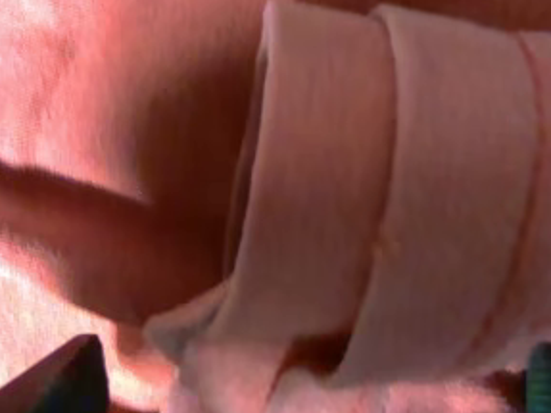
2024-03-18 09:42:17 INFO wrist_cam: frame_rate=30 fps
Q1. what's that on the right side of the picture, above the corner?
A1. it's a piece of pinkish fabric folded over in layers.

Q2. Tell me how far it is between the spot at (417, 196) and the spot at pixel (33, 392).
A2. ~0.051m

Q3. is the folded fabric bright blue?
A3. no, it's pinkish

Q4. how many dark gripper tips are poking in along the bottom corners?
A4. there are two, one in each bottom corner.

Q5. How far off is the spot at (417, 196) from whoever took this picture?
A5. ~0.066m

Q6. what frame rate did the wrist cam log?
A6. it logged 30 fps.

